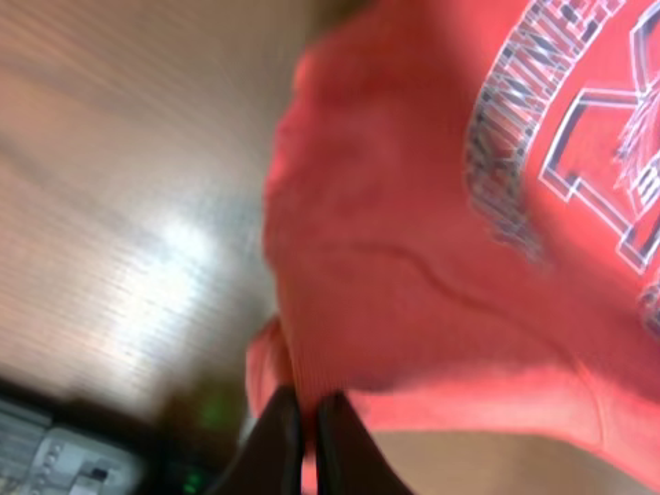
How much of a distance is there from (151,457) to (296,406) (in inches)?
10.50

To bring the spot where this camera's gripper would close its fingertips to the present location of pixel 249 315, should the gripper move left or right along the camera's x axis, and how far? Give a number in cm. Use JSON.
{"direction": "left", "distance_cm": 4.9}

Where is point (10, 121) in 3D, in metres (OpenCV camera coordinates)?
(-0.183, -0.072, 0.244)

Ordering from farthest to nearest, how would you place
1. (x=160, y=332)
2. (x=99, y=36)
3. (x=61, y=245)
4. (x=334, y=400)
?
(x=160, y=332) > (x=61, y=245) > (x=99, y=36) > (x=334, y=400)

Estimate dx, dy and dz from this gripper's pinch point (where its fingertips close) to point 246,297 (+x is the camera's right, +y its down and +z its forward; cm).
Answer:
(-5.0, -0.1, 19.7)

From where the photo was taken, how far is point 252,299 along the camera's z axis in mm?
292

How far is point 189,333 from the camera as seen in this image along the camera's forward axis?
29.5cm

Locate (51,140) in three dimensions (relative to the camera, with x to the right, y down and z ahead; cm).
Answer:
(-16.2, -6.2, 25.0)

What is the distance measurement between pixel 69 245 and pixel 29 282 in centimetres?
3.7

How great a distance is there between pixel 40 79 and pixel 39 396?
20.8 cm

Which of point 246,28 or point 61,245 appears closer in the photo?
point 246,28

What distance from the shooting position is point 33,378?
291mm

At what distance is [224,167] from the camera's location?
10.46 inches

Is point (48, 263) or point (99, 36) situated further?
point (48, 263)

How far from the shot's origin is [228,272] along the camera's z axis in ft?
0.94

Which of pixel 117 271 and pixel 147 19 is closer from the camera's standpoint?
pixel 147 19

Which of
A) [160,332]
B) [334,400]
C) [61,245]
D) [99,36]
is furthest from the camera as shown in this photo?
[160,332]

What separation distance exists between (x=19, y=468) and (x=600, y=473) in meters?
0.43

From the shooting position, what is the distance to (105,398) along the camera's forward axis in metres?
0.30

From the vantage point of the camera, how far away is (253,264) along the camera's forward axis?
28.5 centimetres

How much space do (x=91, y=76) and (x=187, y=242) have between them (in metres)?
0.11

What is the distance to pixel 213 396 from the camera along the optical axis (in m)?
0.31

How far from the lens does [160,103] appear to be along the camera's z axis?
251 mm

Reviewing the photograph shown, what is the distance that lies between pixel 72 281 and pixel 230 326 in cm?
10.4

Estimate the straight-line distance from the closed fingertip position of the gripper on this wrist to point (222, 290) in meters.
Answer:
0.20

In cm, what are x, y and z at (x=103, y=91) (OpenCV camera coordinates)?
(-12.8, -8.8, 24.5)

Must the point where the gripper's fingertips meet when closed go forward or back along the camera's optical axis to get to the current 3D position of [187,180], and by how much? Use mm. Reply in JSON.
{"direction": "forward", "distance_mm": 170}
